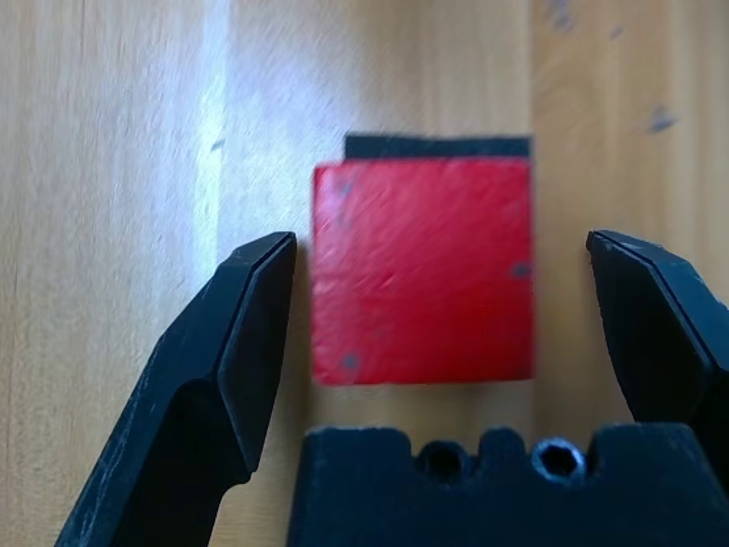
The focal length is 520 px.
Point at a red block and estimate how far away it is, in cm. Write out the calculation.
Position in the image: (423, 274)
Edges: (420, 161), (424, 382)
Apparent size = √((424 - 420)² + (382 - 161)²) = 221 px
Actual size ≈ 4.0 cm
Distance from the camera = focal length · actual size / apparent size = 520 · 4.0 / 221 = 9.4 cm
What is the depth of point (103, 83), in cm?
13.3
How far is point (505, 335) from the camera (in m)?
0.093
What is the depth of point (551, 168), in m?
0.136
